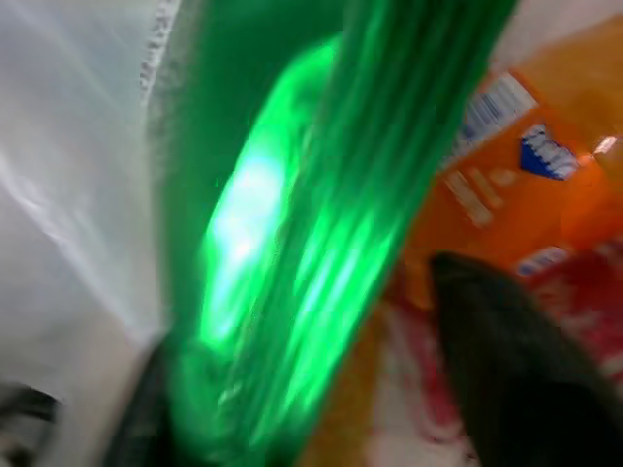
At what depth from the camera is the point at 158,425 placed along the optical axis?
63 mm

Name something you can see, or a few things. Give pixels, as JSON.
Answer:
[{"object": "shiny green snack packet", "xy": [293, 224]}, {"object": "orange printed package", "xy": [527, 155]}]
